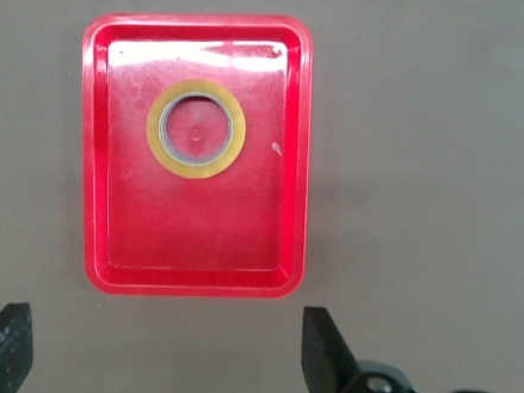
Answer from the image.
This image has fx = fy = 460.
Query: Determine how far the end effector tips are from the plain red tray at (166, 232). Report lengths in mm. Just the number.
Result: 422
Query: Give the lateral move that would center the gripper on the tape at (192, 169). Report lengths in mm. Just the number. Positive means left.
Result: -3
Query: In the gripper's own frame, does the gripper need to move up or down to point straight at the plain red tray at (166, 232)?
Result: down
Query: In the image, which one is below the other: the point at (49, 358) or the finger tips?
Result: the point at (49, 358)
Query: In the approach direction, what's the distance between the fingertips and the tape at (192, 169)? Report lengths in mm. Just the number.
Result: 379
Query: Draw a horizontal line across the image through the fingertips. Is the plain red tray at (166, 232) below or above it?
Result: above
